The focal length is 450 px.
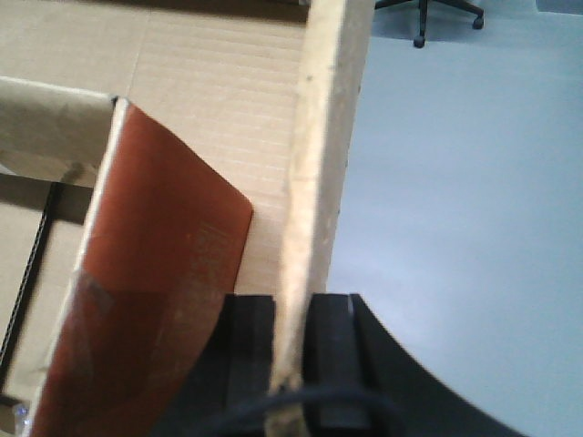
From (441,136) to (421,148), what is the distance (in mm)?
64

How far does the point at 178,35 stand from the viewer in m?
0.320

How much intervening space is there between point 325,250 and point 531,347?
3.592ft

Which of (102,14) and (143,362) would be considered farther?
(102,14)

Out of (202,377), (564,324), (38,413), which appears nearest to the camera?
(202,377)

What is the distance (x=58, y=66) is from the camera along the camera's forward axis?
0.332 metres

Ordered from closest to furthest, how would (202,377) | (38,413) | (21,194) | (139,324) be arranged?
(202,377) → (38,413) → (139,324) → (21,194)

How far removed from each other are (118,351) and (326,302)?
4.21 inches

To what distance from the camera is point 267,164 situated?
0.946 ft

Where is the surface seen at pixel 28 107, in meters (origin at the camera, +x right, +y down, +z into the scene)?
(-0.118, -0.043, 0.205)

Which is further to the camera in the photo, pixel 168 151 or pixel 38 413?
pixel 168 151

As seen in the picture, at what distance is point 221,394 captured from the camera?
80 millimetres

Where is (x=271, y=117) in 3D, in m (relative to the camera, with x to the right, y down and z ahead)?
(-0.013, -0.056, 0.294)

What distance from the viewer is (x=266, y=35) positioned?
306 mm

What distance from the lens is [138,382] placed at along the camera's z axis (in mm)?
194

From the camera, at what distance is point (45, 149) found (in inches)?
9.40

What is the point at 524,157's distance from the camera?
3.792 ft

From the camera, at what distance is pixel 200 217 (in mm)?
219

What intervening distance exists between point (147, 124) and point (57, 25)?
23.6cm

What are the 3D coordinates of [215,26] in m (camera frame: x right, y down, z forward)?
(-0.053, -0.123, 0.317)

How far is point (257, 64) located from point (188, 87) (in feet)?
0.164

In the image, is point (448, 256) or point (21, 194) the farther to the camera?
point (448, 256)

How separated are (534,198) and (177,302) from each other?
1120 millimetres
